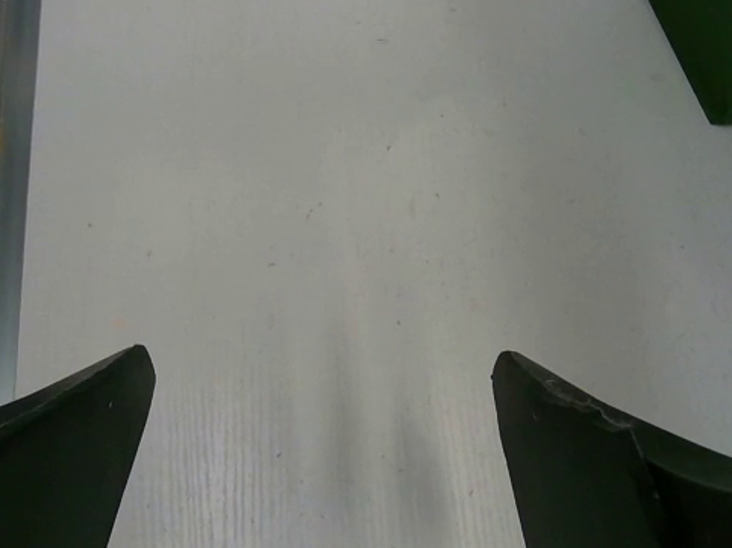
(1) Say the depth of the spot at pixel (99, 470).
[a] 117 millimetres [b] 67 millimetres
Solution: a
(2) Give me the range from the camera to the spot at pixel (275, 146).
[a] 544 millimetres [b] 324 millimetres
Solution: b
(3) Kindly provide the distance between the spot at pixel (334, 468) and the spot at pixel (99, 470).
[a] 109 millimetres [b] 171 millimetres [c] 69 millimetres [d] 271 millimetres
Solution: b
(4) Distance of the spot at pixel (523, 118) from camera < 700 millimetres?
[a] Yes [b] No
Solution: a
